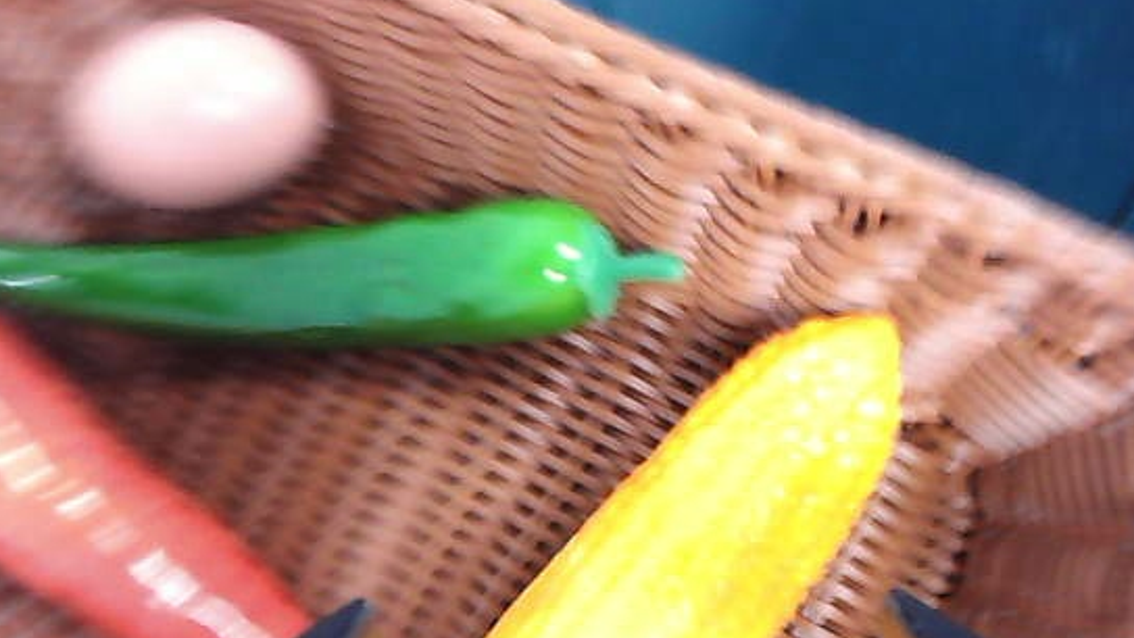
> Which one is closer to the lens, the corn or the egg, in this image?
The corn.
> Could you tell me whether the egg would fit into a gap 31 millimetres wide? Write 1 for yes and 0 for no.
0
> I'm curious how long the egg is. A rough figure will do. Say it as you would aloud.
Sixty-nine millimetres.
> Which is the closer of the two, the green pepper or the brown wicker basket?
The brown wicker basket.
